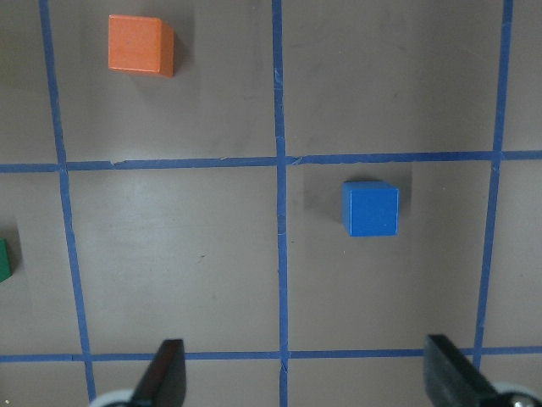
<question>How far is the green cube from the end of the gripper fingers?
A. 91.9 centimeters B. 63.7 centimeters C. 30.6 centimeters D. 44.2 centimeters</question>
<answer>D</answer>
